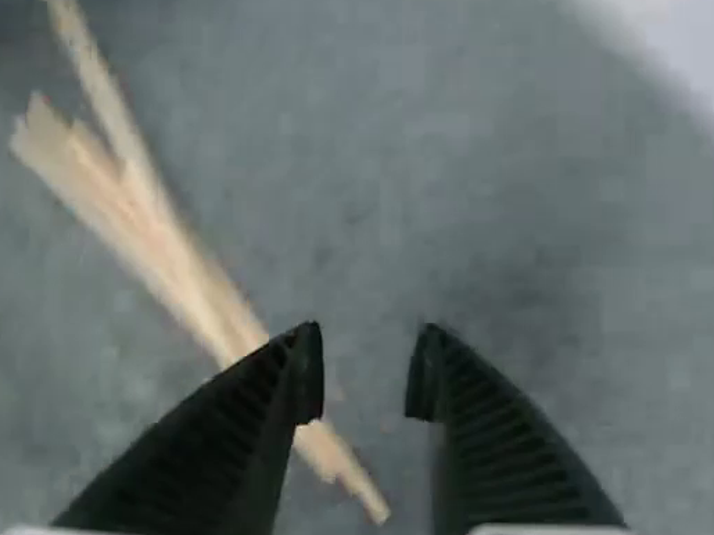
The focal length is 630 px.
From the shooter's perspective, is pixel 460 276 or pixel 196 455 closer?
pixel 196 455

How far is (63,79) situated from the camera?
236 millimetres

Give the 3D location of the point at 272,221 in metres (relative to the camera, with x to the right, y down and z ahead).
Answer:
(-0.036, -0.020, 0.264)

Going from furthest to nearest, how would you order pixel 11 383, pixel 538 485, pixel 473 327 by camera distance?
pixel 473 327
pixel 11 383
pixel 538 485

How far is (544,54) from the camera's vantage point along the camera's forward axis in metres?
0.301

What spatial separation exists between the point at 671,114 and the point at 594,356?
132 mm

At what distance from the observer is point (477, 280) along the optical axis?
0.296m

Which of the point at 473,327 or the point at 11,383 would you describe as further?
the point at 473,327

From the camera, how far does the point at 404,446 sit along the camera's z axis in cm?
28.9

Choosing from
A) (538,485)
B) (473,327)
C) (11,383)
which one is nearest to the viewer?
(538,485)

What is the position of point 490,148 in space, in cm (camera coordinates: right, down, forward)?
(6.2, -5.6, 29.4)

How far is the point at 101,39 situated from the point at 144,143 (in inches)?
1.66

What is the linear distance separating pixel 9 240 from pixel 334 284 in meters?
0.127

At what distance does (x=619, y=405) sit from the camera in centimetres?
32.5

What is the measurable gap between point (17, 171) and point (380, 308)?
0.155 meters

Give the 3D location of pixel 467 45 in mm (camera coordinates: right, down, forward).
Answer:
(51, -103, 288)

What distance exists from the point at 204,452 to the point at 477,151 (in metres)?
0.227

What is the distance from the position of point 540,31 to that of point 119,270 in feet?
0.723

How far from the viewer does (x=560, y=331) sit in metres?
0.311

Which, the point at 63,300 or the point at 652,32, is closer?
the point at 63,300

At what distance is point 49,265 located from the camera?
238 mm

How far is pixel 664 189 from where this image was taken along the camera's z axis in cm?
32.6

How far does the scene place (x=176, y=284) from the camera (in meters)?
0.253
